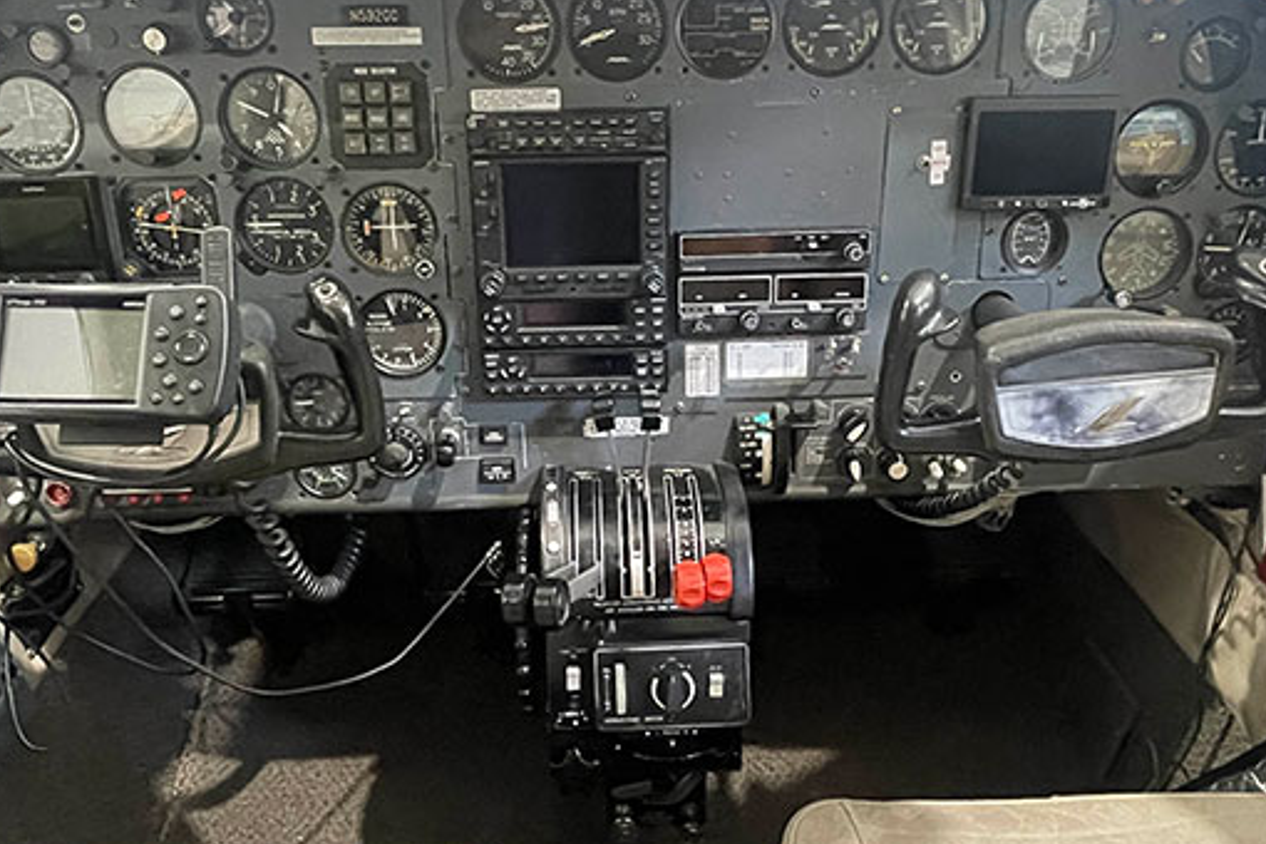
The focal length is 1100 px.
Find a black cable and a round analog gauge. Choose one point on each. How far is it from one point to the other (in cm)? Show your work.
Black cable: at (1215, 621), depth ≈ 105.0 cm
Round analog gauge: at (507, 33), depth ≈ 91.5 cm
Gap across the image ≈ 84.2 cm
Depth gap = 105.0 - 91.5 = 13.5 cm
Straight-line distance = √(gap across the image² + depth gap²) = √(84.2² + 13.5²) = 85.3 cm
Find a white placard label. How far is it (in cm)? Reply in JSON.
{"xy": [366, 35], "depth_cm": 91.1}
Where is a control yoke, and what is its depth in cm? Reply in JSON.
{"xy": [1093, 371], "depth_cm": 75.9}
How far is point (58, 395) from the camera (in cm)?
71.9
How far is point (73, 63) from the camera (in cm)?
91.7
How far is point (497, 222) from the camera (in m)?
0.95
